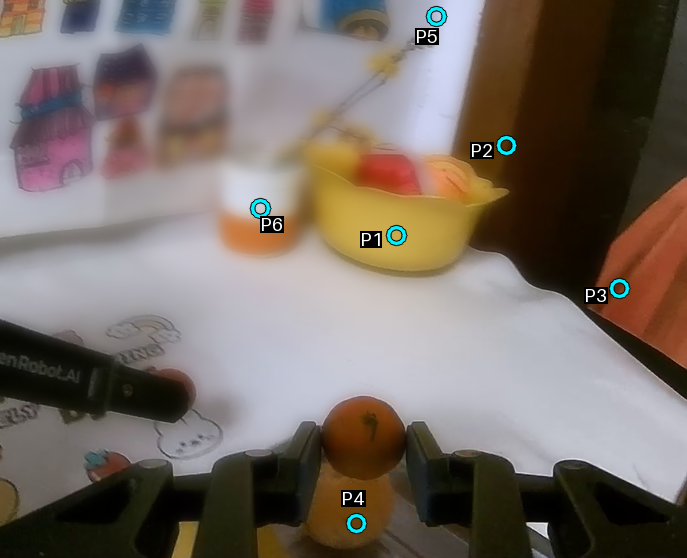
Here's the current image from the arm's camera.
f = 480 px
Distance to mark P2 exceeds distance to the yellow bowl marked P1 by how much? It's 4 inches farther away.
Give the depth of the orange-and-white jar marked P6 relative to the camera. The depth is 18 inches.
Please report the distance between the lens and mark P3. Maybe 26 inches.
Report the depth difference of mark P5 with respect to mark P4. 15 inches, approximately.
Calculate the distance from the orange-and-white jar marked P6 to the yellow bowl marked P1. roughly 5 inches
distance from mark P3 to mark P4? That's roughly 25 inches.
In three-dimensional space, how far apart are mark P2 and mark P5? Straight line: 8 inches.
